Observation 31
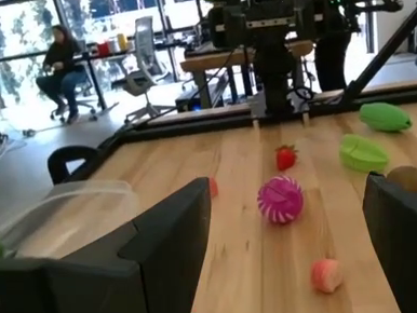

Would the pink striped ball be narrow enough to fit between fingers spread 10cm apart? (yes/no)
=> Yes
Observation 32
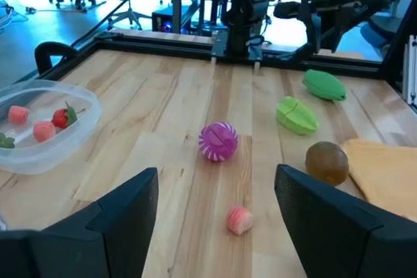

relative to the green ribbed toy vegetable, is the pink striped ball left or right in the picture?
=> left
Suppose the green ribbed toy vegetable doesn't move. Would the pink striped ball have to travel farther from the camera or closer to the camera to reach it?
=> farther
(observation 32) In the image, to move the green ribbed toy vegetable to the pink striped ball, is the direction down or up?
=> down
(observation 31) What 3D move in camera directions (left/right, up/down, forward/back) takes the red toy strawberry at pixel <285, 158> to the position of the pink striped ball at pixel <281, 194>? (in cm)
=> left 1.9 / down 3.1 / back 14.2
